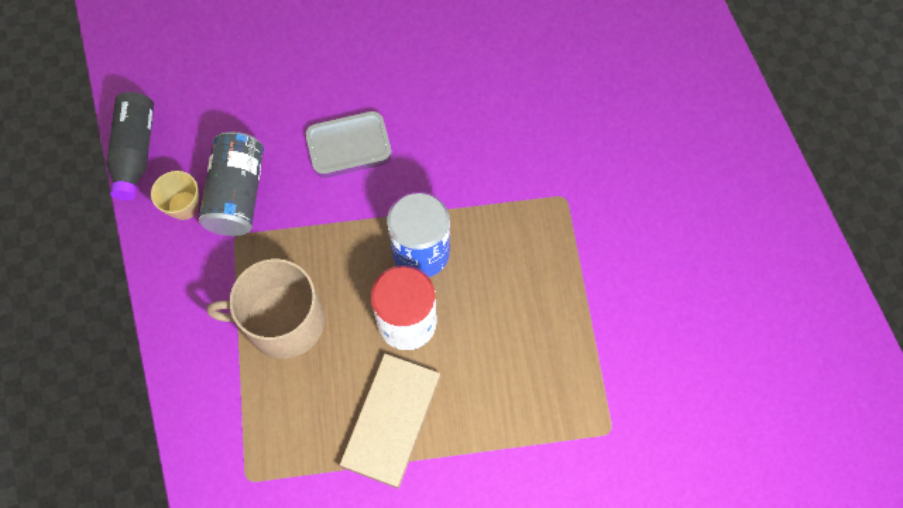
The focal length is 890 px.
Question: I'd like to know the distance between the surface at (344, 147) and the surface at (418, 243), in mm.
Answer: 235

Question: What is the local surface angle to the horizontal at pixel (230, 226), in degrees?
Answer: 89

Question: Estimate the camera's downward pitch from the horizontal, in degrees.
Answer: 69

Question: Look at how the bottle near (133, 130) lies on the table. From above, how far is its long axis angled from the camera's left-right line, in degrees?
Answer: 89

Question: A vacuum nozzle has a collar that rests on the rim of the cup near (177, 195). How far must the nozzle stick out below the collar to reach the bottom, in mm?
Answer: 40

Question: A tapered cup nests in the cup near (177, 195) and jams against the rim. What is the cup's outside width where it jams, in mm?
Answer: 55

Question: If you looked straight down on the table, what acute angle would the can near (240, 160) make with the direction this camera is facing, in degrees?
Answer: 3

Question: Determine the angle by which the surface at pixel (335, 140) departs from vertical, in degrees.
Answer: 90

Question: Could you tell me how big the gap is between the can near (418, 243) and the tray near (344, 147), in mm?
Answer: 101

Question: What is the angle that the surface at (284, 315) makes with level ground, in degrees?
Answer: 0

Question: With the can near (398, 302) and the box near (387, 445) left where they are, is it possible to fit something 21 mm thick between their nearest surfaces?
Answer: Nope.

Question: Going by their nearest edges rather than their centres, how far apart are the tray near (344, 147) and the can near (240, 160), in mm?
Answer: 58

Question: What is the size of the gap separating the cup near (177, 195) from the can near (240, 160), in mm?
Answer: 7

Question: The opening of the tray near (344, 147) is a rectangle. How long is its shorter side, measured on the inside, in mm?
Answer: 65

